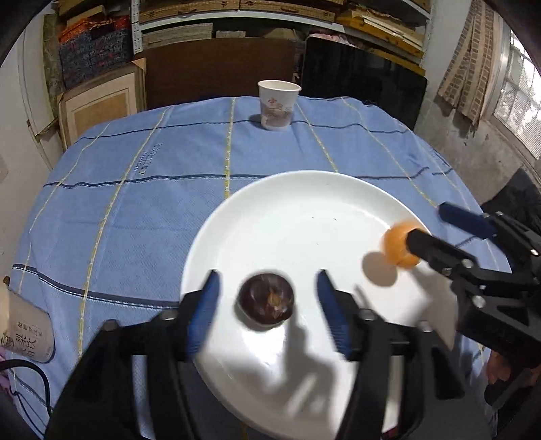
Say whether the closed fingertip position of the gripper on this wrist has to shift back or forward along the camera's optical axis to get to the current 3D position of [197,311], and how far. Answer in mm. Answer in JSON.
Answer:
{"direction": "back", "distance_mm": 52}

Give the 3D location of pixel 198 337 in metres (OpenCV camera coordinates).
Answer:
(-0.028, 0.047, 0.073)

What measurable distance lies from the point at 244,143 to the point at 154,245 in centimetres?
21.0

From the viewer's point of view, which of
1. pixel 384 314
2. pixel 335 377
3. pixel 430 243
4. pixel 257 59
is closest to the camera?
pixel 430 243

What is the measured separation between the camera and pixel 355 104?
46.7cm

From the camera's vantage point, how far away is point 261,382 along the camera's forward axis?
115 millimetres

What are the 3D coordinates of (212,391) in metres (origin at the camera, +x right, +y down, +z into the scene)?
(-0.032, 0.100, 0.090)

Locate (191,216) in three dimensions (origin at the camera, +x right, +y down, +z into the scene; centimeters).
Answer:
(-8.1, -0.7, 21.5)

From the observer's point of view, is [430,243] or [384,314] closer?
[430,243]

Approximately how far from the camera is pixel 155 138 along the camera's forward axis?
314 millimetres

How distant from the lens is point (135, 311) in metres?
0.145

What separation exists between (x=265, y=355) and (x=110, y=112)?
4.223ft

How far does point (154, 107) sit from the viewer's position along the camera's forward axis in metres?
0.901

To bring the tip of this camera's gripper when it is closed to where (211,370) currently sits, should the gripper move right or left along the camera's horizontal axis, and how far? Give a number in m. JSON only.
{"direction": "left", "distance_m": 0.034}

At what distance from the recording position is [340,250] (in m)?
0.196

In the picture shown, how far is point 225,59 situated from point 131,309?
3.843ft

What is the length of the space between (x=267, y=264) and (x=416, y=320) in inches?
6.39

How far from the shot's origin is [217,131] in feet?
1.097

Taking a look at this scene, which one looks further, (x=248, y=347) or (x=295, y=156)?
(x=295, y=156)

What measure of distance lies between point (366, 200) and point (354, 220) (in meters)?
0.028

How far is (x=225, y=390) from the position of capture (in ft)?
0.309

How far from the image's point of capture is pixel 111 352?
47 mm

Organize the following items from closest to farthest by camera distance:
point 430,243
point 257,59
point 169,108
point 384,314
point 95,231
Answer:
point 430,243, point 384,314, point 95,231, point 169,108, point 257,59

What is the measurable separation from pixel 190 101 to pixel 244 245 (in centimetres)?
110.8

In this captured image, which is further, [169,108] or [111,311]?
[169,108]

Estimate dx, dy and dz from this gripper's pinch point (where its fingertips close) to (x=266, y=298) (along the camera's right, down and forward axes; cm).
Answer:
(0.0, 1.4, -0.2)

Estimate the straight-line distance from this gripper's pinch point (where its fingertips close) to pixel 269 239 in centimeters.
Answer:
6.5
